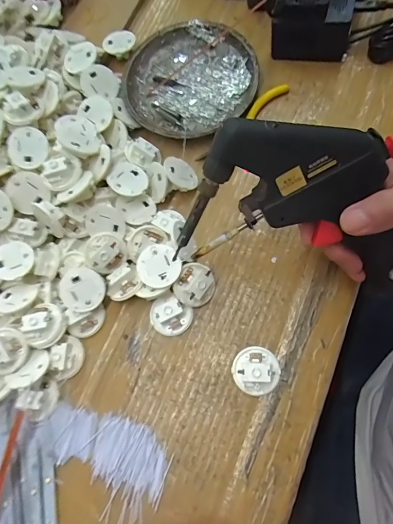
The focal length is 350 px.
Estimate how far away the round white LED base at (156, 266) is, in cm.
31.1
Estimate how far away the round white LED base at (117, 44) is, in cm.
40.8
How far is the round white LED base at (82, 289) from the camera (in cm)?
31.8
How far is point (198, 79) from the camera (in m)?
0.362
